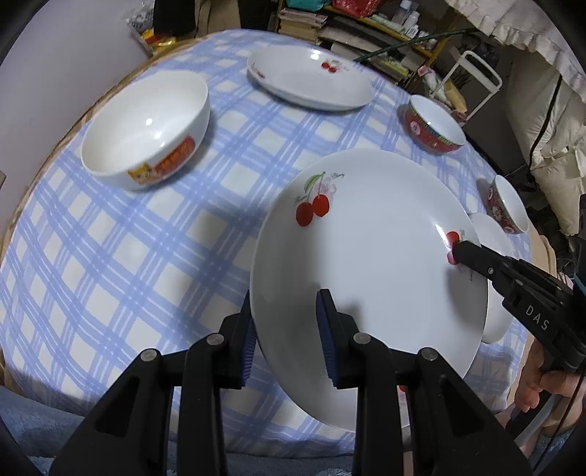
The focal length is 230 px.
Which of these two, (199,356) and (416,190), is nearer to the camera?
(199,356)

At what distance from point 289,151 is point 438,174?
0.222 metres

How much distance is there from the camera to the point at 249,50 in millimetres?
291

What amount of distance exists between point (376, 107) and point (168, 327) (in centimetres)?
38.2

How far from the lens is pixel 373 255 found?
15.3 cm

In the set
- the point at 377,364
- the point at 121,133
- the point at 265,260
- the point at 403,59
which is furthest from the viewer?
the point at 403,59

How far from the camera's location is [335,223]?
0.149 metres

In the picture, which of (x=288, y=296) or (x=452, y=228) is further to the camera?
(x=452, y=228)

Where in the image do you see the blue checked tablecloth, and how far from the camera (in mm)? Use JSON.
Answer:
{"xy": [128, 256], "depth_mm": 165}

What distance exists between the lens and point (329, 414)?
94mm

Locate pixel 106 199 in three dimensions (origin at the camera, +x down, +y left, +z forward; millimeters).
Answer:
(-41, 190, 175)

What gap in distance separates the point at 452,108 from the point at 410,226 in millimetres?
856

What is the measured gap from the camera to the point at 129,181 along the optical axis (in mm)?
140

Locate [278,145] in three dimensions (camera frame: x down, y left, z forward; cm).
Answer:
(-9.9, 1.2, 22.7)

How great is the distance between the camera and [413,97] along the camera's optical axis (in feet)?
0.865

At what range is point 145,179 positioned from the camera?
0.148 m

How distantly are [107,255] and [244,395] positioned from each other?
0.176 meters

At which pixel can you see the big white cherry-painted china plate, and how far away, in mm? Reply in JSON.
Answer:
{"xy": [366, 256], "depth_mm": 152}

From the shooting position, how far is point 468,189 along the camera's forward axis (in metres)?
0.280
